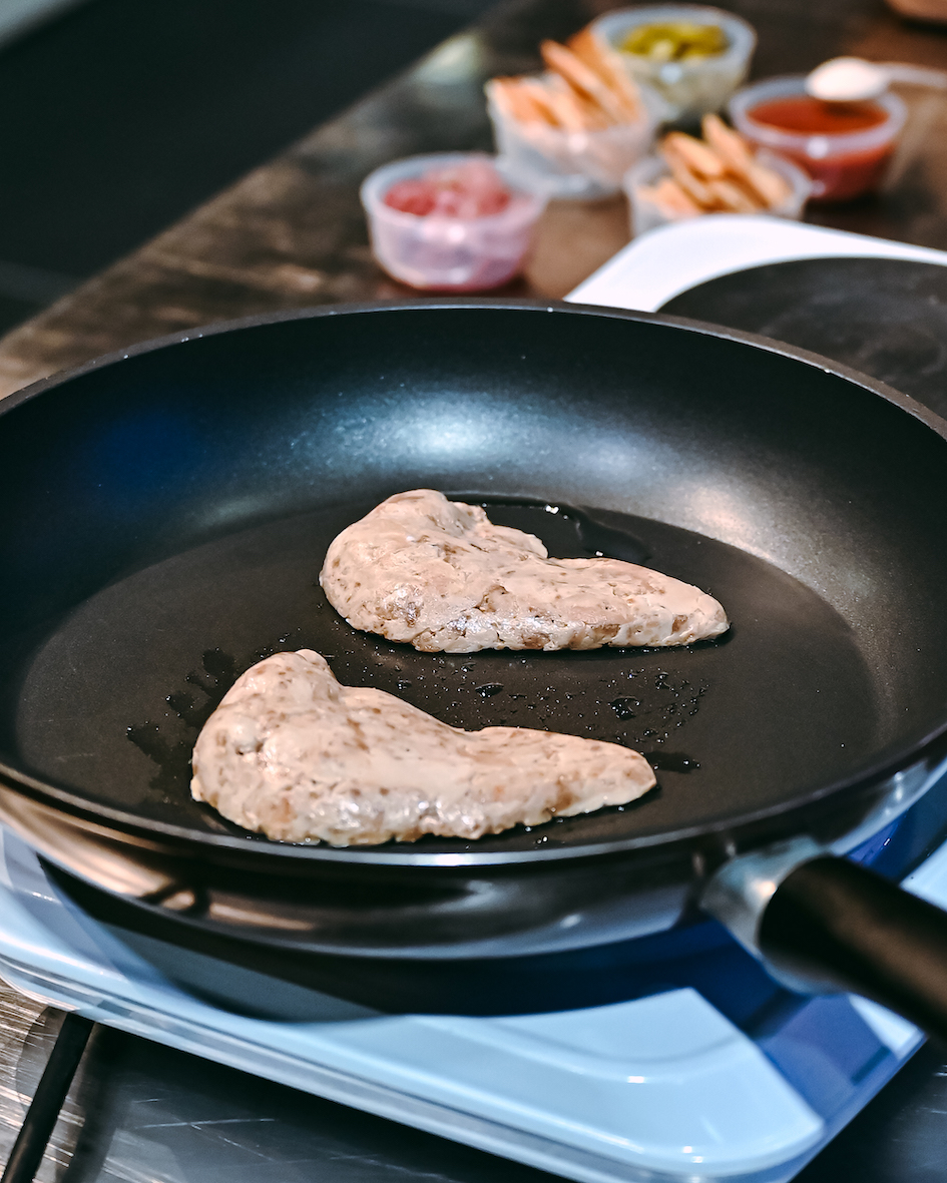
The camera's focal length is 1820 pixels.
Let's figure out how wide the clear plastic bowl @ (445, 235) is. A rough figure will do.

0.07 m

Roughly how long would you say the pale cooked fillet @ (386, 763) is? A rough figure will do.

0.13 m

Estimate the distance from the camera to the crispy snack stick @ (607, 70). A rough figure will do.

0.85 m

